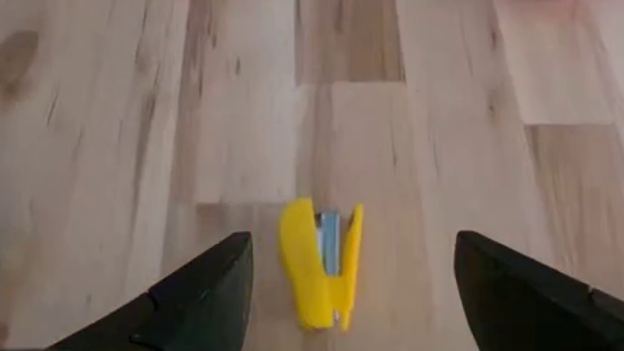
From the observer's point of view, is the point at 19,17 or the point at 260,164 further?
the point at 19,17

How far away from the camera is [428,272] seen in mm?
153

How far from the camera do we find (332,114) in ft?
0.572

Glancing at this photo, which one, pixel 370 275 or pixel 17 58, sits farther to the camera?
pixel 17 58

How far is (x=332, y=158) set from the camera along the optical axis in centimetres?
16.7

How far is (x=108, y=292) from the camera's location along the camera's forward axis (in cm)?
14.6

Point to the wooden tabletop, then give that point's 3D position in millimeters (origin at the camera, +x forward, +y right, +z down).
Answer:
[424, 199], at (163, 40, 9)

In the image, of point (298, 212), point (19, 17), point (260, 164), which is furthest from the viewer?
point (19, 17)

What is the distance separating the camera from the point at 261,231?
15.6 centimetres

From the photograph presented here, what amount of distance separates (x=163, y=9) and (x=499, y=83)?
5.57 inches

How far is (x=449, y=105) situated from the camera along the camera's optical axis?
17.8cm

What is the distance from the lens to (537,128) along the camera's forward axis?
175mm

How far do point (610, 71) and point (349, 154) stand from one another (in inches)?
4.65

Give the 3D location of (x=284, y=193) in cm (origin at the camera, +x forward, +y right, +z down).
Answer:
(16.1, -1.0, 0.6)

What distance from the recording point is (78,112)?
0.170 meters

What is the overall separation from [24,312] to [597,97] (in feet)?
0.725

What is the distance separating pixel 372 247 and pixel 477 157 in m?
0.054

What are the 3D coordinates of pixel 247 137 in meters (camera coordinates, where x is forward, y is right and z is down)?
(0.169, -0.024, -0.014)
